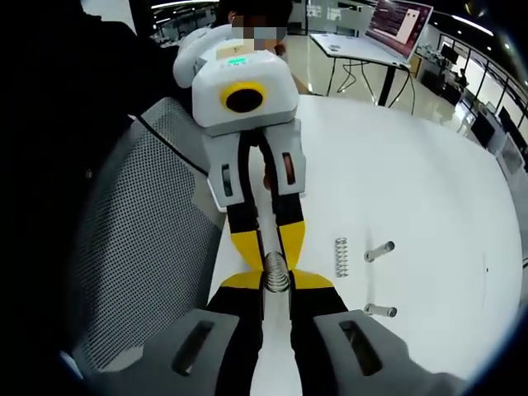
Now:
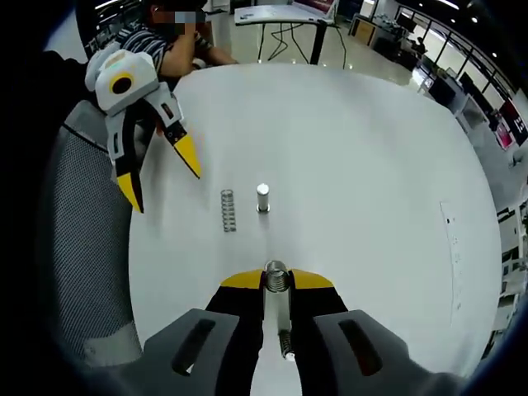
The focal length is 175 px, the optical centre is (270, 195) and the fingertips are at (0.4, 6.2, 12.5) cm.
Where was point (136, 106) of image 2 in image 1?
[251, 133]
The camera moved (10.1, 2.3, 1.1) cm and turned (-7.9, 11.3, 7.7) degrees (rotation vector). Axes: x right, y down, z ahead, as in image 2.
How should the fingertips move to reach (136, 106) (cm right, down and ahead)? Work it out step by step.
Match in image 1: (251, 133)
Lens distortion: too large to triangulate
Depth ≈ 14.5 cm
Right of the camera ≈ -16.3 cm
Down from the camera ≈ -10.9 cm
Offset = (right, down, depth) - fingertips = (-16.3, -10.9, 14.5) - (0.4, 6.2, 12.5) = (-16.7, -17.1, 2.0) cm
Would the fingertips close on that exact spot? no
